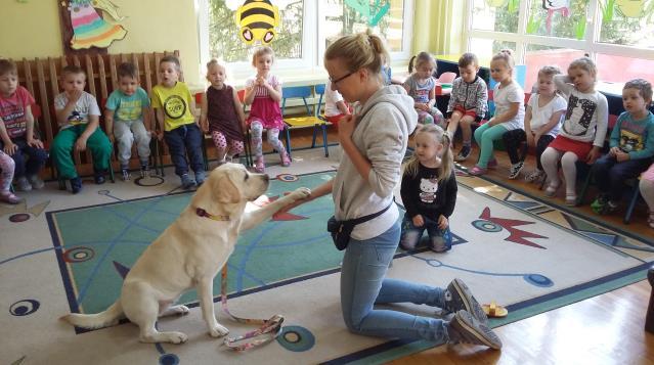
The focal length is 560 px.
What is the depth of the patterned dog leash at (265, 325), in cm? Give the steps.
Edges: (227, 264), (227, 348)
True size ≈ 38.9 cm
Size in pixels = 348 − 264 = 84 px
Distance = focal length × true size / size in pixels = 560 × 38.9 / 84 = 259.3 cm
